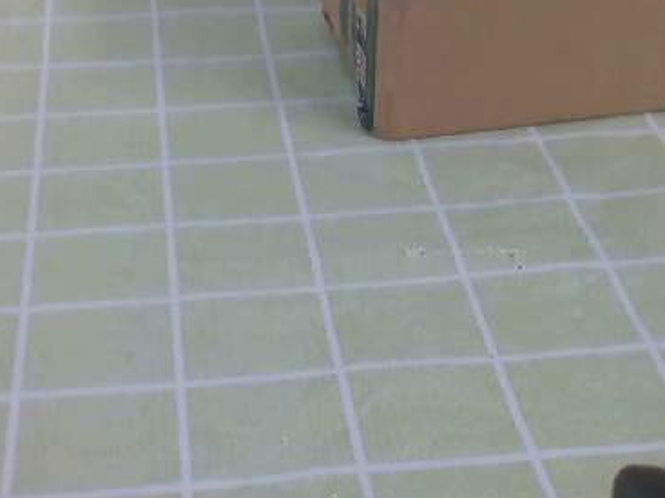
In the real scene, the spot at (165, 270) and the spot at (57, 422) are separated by 0.076 metres, point to point.
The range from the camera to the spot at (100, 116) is 0.450 metres.
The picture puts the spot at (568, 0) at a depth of 0.412 metres.
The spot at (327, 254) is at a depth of 0.381 metres.
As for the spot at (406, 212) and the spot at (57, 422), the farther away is the spot at (406, 212).
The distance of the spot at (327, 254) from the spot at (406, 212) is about 0.038 metres.
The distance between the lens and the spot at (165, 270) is 0.372 metres.
